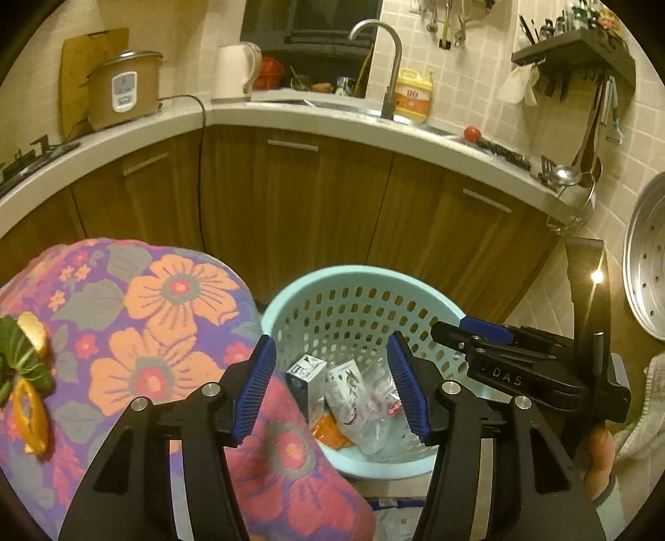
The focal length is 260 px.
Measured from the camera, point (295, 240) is 30.2 inches away.
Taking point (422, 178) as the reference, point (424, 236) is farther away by 3.6 inches.
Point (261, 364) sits 3.8 inches from the camera.
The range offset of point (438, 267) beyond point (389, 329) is 11.0 inches.
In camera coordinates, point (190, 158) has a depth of 22.4 inches.
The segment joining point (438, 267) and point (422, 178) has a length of 10.2 inches.
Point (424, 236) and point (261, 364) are 24.4 inches apart.
